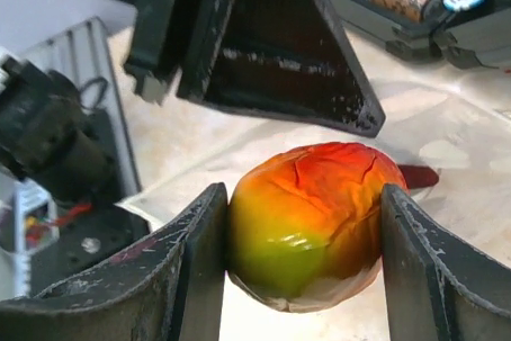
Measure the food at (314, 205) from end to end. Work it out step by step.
Real size ~ 5.1 cm
Edges: (280, 309), (336, 143)
Size in pixels = sqrt((336 - 280)**2 + (309 - 143)**2) = 175 px
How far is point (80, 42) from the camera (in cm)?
66.8
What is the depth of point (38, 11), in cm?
66.9
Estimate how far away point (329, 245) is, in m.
0.117
